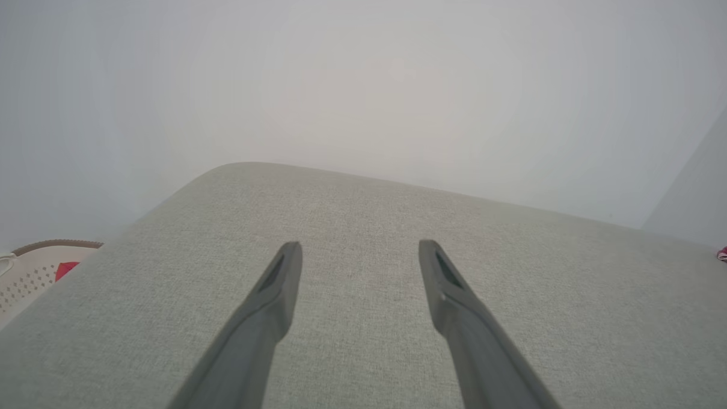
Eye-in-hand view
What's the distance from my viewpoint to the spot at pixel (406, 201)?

Approximately 38.9 cm

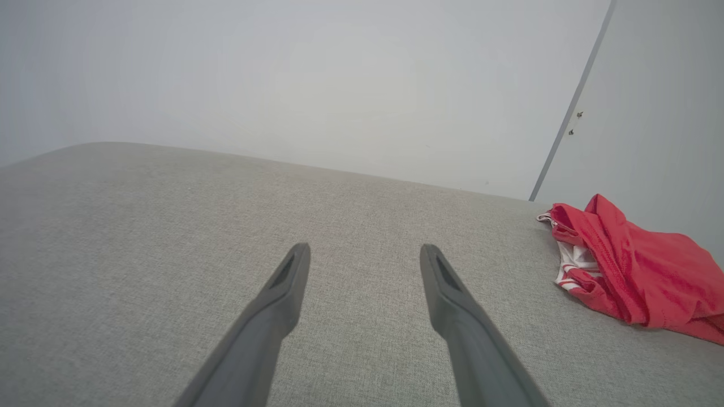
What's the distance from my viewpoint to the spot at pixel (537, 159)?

Approximately 59.1 cm

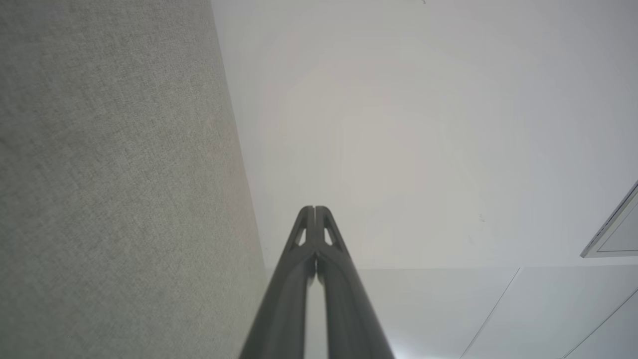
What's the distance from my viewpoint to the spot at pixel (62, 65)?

Approximately 12.6 cm

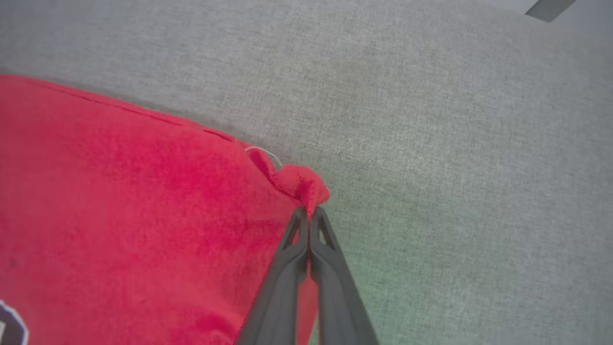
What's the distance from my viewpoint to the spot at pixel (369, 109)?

Approximately 14.7 cm

